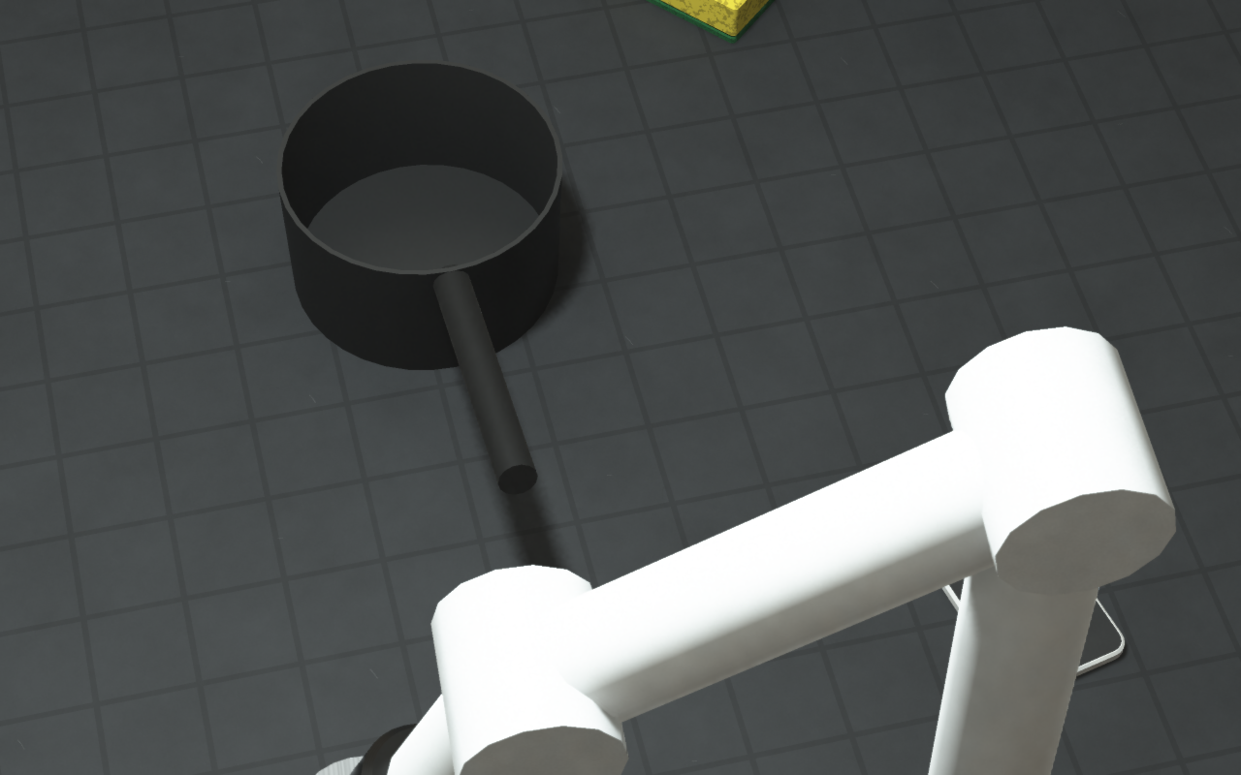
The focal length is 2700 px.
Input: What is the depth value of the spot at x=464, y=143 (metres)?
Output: 1.71 meters.
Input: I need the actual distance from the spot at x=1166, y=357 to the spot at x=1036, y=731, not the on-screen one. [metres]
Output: 0.73 meters.
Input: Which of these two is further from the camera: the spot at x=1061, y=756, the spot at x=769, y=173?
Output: The spot at x=769, y=173.
